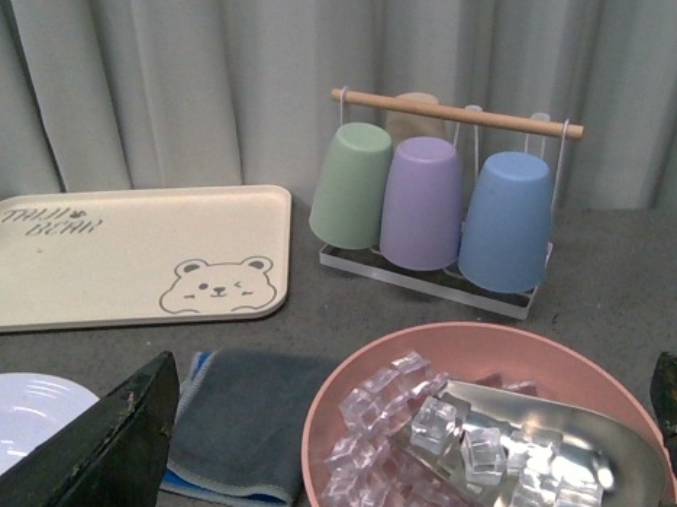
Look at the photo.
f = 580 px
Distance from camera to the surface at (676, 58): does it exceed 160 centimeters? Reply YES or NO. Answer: NO
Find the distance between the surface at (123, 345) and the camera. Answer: The depth is 54.2 centimeters.
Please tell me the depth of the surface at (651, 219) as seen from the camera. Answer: I'd say 71.9 centimeters.
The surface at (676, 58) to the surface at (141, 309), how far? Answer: I get 65.0 centimeters.
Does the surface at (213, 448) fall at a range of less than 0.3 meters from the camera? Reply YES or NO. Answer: NO
